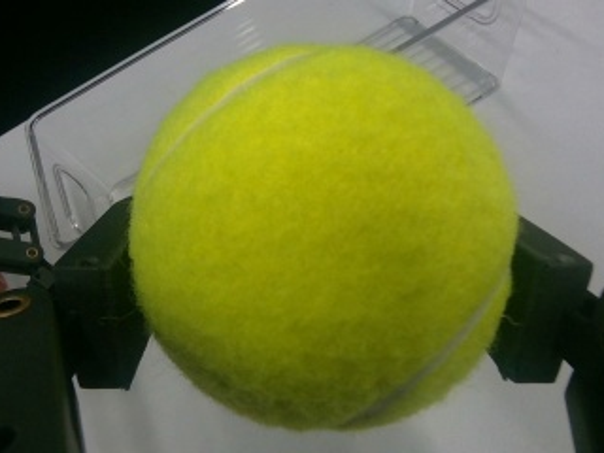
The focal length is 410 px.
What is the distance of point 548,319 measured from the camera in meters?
0.078

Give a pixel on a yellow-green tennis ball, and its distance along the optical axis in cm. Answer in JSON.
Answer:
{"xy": [321, 234], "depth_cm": 5.5}

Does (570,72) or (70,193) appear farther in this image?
(570,72)

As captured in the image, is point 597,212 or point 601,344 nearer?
point 601,344

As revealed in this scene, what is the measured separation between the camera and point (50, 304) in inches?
2.71

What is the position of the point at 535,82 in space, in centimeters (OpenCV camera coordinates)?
(13.9, -8.6, 25.4)

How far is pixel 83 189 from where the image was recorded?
0.240 metres

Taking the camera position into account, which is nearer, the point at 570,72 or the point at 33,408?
the point at 33,408

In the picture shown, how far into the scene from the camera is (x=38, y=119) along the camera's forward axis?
215mm

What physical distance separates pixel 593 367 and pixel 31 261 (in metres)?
0.204

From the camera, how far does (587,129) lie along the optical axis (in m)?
0.232

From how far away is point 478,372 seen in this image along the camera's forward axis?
7.28 inches

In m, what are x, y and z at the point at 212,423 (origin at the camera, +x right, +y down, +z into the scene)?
(-0.043, 0.095, 0.194)

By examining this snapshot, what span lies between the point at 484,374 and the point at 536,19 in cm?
23.3

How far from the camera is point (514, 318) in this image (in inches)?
3.21

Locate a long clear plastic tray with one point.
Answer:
(76, 155)

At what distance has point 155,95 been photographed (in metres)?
0.248

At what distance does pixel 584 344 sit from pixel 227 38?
247mm
